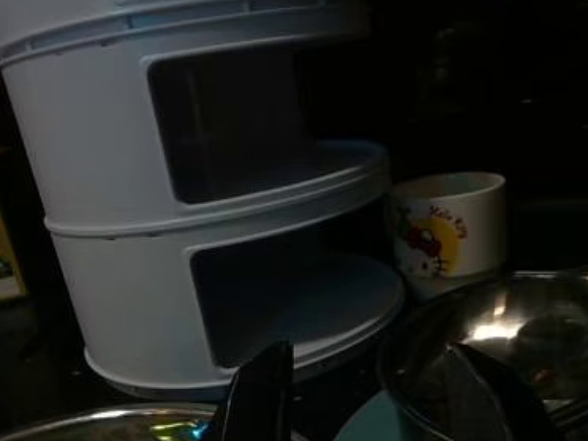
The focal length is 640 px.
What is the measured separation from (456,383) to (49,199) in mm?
340

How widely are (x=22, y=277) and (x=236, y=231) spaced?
384 millimetres

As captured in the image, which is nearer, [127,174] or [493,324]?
[493,324]

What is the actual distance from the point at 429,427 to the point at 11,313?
0.518 m

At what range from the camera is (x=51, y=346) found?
513 millimetres

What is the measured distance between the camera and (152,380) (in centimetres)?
38.2

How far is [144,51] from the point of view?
326 millimetres

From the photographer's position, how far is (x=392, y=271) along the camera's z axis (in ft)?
1.626

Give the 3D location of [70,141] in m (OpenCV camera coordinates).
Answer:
(-0.122, -0.043, 0.358)

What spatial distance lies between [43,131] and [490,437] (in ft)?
1.121

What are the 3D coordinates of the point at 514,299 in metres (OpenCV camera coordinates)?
(0.098, 0.035, 0.278)

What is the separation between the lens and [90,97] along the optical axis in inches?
13.41

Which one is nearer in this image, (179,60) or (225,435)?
(225,435)

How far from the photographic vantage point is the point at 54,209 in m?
0.394

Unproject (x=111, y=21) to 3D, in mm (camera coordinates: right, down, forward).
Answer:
(-90, -98, 325)

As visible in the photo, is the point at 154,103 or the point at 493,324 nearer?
the point at 493,324

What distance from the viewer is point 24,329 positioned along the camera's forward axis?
558 mm

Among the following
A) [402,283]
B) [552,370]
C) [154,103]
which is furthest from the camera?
[402,283]

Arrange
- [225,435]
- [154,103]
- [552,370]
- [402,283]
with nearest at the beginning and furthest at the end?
[225,435] → [552,370] → [154,103] → [402,283]

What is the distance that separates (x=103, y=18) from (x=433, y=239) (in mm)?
252

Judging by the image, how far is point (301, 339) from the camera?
39.9 centimetres

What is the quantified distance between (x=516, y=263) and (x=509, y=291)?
0.758 ft

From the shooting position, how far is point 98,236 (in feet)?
1.196
